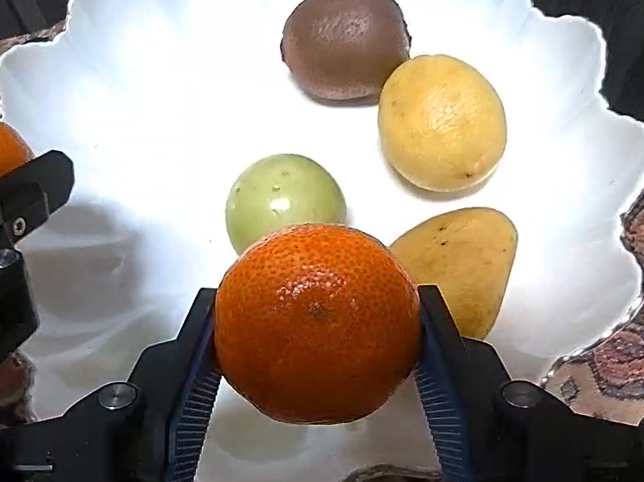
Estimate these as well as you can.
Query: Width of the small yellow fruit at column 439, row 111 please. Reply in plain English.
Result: To grasp the small yellow fruit at column 439, row 111, the gripper must open about 5.1 cm.
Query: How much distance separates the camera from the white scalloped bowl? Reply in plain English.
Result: The distance between the camera and the white scalloped bowl comes out to 25.9 cm.
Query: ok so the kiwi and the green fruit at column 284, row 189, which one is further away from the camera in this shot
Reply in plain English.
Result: Measured from the camera, the farther of the kiwi and the green fruit at column 284, row 189 is the kiwi.
